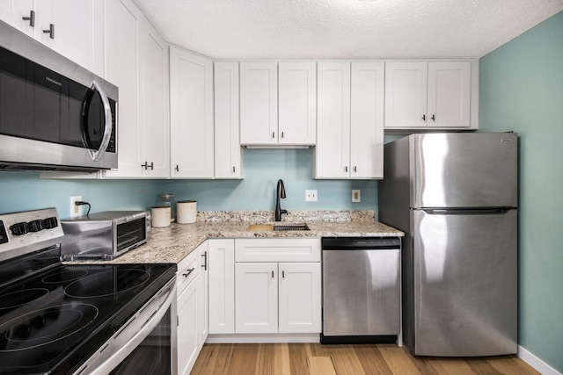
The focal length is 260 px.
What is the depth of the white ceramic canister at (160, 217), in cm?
226.8
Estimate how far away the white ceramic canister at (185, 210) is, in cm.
246.3
